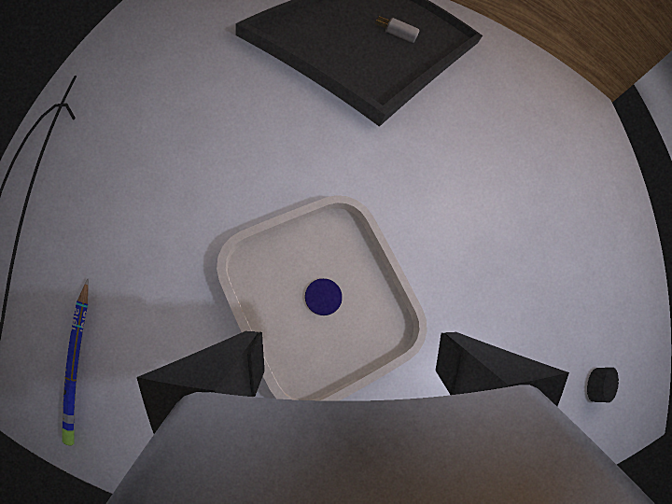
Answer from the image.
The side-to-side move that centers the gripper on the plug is 7 cm right.
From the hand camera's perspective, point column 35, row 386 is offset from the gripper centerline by 6 cm down.
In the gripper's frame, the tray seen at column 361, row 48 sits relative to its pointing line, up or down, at 24 cm up.
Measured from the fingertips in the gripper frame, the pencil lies 19 cm left, 4 cm down and 3 cm forward.
